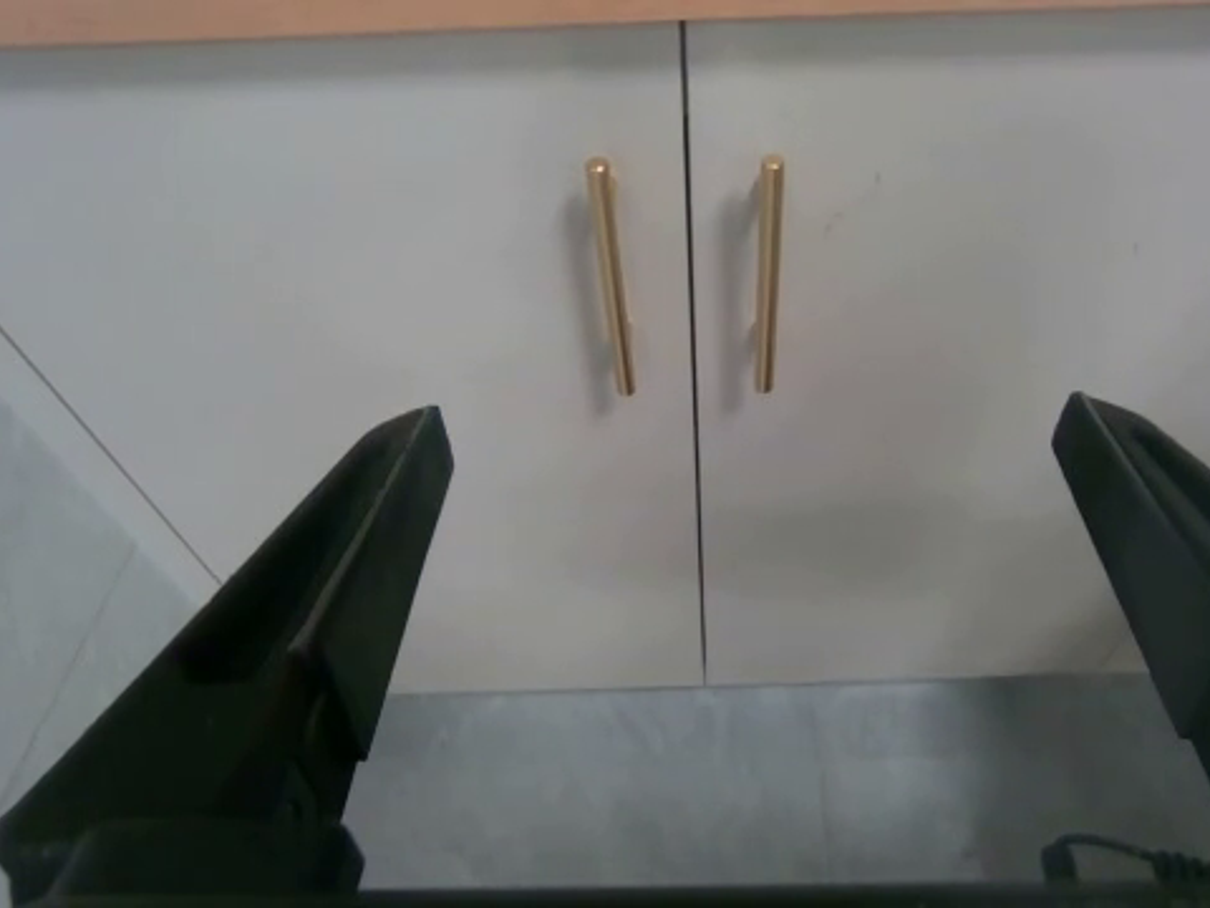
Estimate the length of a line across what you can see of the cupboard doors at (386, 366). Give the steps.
Real size ≈ 37.0 cm
Edges: (48, 379), (683, 355)
Apparent size = √((683 − 48)² + (379 − 355)²) = 635 px
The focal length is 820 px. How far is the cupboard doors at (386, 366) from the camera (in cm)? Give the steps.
Distance = focal length × real size ÷ apparent size = 820 × 37.0 ÷ 635 = 47.8 cm
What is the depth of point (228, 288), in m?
0.42
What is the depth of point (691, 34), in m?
0.34
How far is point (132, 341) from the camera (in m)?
0.45
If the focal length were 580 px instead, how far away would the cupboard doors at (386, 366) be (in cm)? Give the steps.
Distance = focal length × real size ÷ apparent size = 580 × 37.0 ÷ 635 = 33.8 cm
